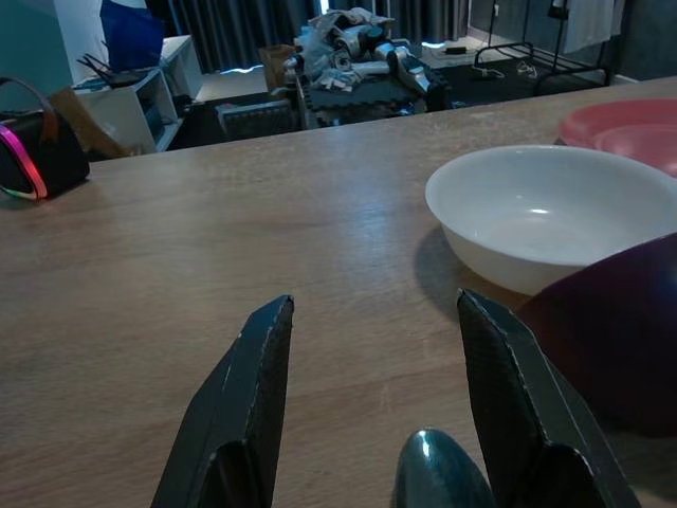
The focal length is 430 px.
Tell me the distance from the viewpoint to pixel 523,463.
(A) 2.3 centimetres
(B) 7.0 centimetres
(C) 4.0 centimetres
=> B
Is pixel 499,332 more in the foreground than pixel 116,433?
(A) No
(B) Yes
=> B
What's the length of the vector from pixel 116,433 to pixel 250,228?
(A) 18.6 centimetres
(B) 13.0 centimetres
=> A
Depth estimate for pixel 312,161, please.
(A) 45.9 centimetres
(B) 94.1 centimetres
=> A
